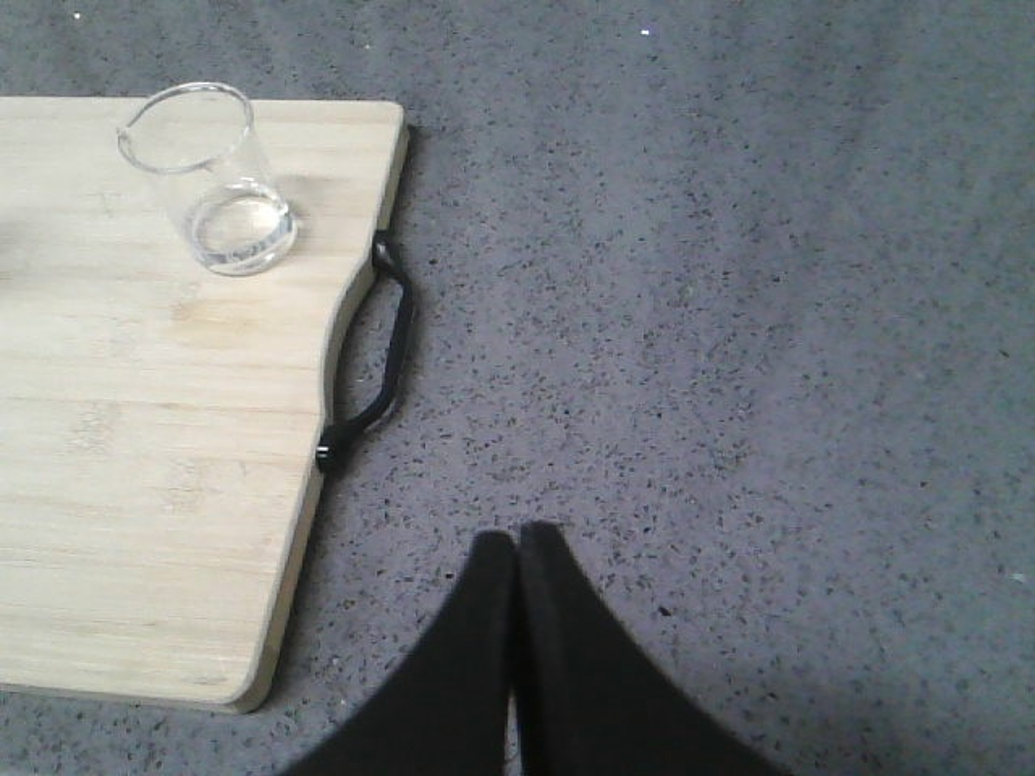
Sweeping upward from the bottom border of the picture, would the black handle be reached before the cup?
Yes
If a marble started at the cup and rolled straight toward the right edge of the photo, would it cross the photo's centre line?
Yes
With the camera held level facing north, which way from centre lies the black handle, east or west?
West
